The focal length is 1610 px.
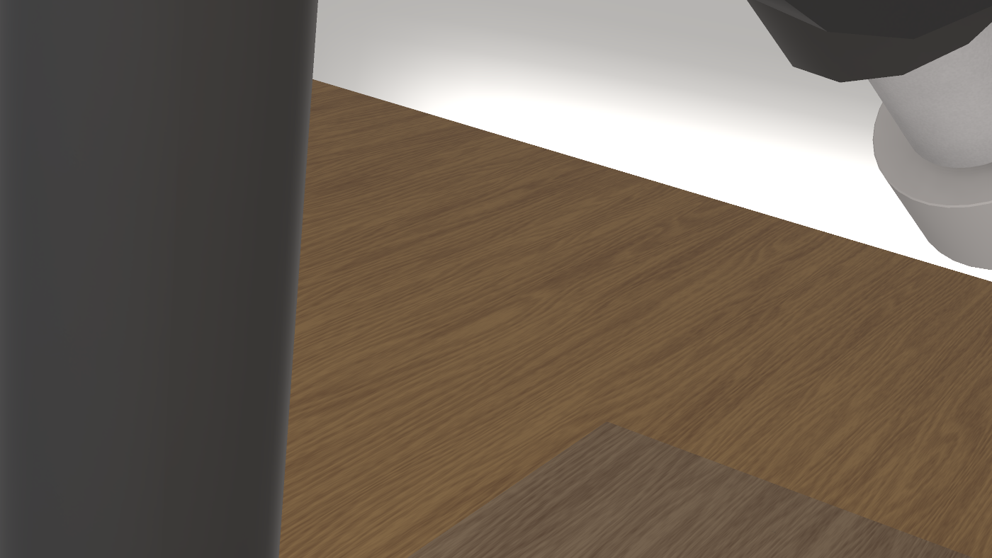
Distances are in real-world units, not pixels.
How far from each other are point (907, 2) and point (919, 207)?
13.0 cm

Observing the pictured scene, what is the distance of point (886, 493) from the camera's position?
309.3 cm

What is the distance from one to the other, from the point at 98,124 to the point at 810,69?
189mm

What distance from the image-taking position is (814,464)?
3.17m

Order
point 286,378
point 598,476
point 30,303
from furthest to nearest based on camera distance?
point 598,476 > point 286,378 > point 30,303

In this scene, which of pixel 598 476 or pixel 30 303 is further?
pixel 598 476

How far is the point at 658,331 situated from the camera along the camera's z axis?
3.74m

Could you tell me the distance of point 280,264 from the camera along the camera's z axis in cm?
42.2

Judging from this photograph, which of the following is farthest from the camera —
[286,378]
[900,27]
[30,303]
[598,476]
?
[598,476]

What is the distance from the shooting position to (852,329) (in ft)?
13.02

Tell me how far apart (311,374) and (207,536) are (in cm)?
277.0

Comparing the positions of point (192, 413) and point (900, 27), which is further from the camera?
point (192, 413)

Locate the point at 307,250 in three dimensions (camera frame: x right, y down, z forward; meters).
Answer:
(-0.453, -0.069, 3.871)

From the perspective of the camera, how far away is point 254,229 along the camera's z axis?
0.41 meters

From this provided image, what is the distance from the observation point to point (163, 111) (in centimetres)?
38.4

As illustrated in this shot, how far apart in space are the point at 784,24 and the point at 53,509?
0.23 metres

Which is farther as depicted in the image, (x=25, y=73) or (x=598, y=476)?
(x=598, y=476)

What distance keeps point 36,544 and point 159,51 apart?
0.464 feet

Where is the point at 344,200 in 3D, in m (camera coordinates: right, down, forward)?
(-0.404, -0.208, 4.290)

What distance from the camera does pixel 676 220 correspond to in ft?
15.17

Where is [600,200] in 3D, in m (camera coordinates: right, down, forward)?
(0.304, -0.230, 4.698)

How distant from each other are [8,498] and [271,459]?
0.07 meters

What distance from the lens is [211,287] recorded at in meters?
0.41
